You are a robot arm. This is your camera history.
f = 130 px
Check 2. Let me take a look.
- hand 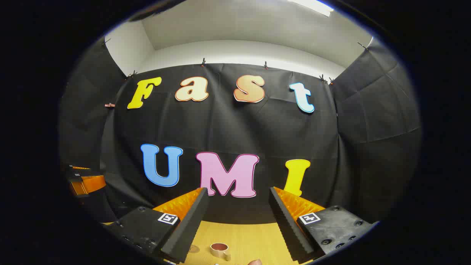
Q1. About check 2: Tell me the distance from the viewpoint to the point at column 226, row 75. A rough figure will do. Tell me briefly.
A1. Depth: 84 cm.

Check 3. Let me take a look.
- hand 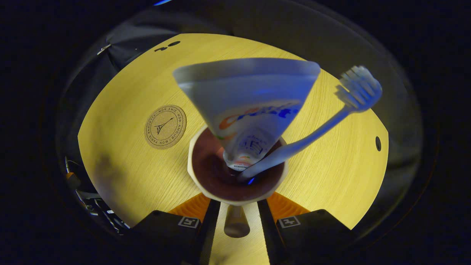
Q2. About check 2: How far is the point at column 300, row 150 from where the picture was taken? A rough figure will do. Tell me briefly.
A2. Looks like 68 cm.

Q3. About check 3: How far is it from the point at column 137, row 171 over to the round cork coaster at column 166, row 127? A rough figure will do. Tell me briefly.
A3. Estimated: 12 cm.

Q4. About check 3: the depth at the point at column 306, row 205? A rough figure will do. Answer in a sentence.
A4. That's 15 cm.

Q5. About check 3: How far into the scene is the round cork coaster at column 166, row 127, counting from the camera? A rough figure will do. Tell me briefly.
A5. Roughly 20 cm.

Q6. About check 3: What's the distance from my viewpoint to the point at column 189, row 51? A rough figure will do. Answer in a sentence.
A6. It's roughly 28 cm from the lens.

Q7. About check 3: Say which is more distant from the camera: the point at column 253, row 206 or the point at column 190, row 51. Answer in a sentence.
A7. The point at column 190, row 51 is farther.

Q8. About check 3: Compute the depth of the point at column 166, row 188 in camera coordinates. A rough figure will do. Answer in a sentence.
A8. Its depth is about 16 cm.

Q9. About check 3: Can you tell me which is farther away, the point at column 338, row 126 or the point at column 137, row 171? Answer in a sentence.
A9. That's the point at column 338, row 126.

